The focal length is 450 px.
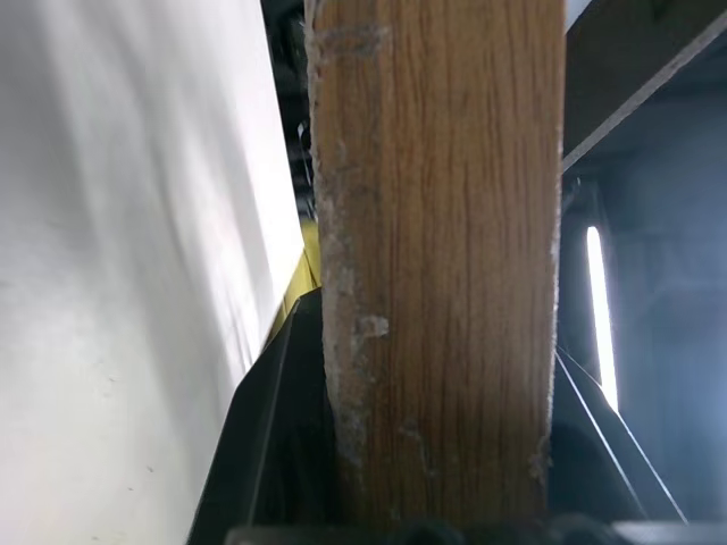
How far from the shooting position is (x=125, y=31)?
0.761 feet

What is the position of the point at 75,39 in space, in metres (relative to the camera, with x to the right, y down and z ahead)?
(-0.126, -0.103, 0.193)

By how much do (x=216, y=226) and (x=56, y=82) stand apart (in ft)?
0.564

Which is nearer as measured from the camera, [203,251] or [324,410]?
[324,410]

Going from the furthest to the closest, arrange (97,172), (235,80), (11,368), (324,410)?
1. (235,80)
2. (97,172)
3. (11,368)
4. (324,410)

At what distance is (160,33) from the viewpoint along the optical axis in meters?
0.270

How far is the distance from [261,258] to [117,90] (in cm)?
25.9

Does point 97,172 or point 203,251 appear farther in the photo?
point 203,251

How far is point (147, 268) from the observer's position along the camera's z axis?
0.791 feet

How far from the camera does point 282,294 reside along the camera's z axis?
21.75 inches

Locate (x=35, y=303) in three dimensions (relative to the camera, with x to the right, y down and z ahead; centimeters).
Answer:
(-12.1, 1.1, 16.4)

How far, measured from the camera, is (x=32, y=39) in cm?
16.8

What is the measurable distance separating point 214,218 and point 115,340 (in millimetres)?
153

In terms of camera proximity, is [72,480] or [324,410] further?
[72,480]

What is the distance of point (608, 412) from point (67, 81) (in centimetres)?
22.7

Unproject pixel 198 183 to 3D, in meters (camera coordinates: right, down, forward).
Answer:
(-0.117, -0.064, 0.316)

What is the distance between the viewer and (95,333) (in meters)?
0.196

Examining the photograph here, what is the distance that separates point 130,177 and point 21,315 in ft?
0.324

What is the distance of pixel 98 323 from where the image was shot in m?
0.198

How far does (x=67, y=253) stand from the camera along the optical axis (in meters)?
0.182

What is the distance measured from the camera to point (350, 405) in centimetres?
5.8

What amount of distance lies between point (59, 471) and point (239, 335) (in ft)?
0.687

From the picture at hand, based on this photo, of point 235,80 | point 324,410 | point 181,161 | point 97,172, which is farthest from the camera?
point 235,80
